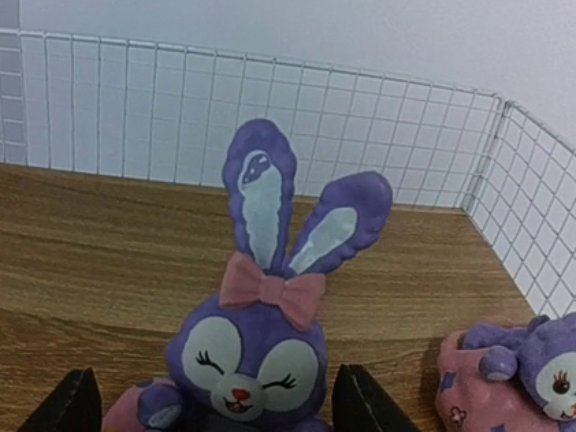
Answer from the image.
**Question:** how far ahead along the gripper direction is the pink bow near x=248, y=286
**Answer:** 0.013m

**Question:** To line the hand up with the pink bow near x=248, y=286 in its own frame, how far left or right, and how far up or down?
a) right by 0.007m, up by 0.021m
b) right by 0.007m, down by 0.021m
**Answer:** a

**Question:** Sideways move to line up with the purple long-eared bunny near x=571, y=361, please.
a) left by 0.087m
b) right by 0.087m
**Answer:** b

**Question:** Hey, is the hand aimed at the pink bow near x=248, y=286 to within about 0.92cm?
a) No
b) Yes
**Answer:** a

